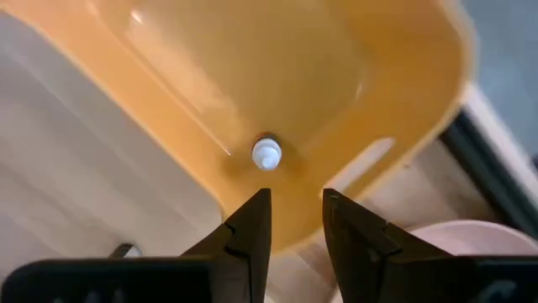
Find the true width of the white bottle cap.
1.9 centimeters.
